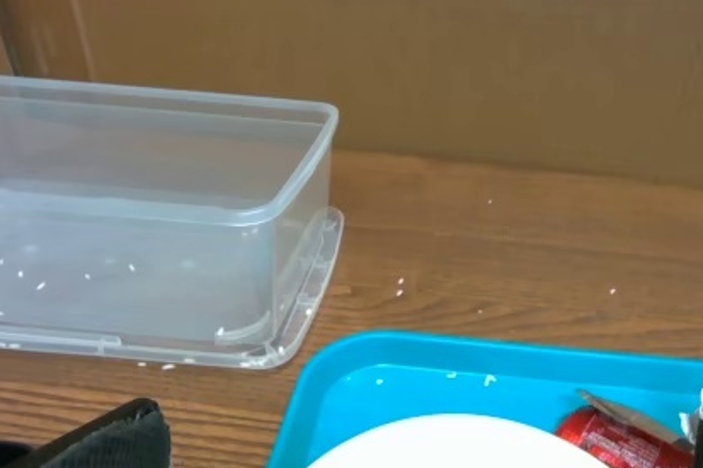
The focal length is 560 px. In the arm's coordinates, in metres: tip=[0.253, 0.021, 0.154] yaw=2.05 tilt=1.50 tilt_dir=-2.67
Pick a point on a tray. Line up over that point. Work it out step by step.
Tray: at (388, 376)
Where the gripper would land: below the picture
Error right in the picture ≈ -0.013 m
Error up in the picture ≈ 0.177 m
Picture right, in the arm's axes = (cos(yaw), sin(yaw)) = (cos(2.05), sin(2.05)) = (-0.461, 0.887)
Picture up, in the arm's axes = (-sin(yaw), cos(yaw)) = (-0.887, -0.461)
Move = error right · picture right + error up · picture up = -0.013 · (-0.461, 0.887) + 0.177 · (-0.887, -0.461) = (-0.151, -0.093) m
Target = tip + move = (0.253, 0.021) + (-0.151, -0.093) = (0.102, -0.072) m
Length of the move = √((-0.151)² + (-0.093)²) = 0.177 m
Lined up before moving (within 0.02 m)? 0.177 ≥ 0.02, so no
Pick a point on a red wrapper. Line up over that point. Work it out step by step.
Red wrapper: at (654, 463)
Where the gripper would land: below the picture
Error right in the picture ≈ 0.123 m
Error up in the picture ≈ 0.113 m
Picture right, in the arm's axes = (cos(yaw), sin(yaw)) = (cos(2.05), sin(2.05)) = (-0.461, 0.887)
Picture up, in the arm's axes = (-sin(yaw), cos(yaw)) = (-0.887, -0.461)
Move = error right · picture right + error up · picture up = 0.123 · (-0.461, 0.887) + 0.113 · (-0.887, -0.461) = (-0.157, 0.057) m
Target = tip + move = (0.253, 0.021) + (-0.157, 0.057) = (0.096, 0.078) m
Length of the move = √((-0.157)² + 0.057²) = 0.167 m
Lined up before moving (within 0.02 m)? 0.167 ≥ 0.02, so no
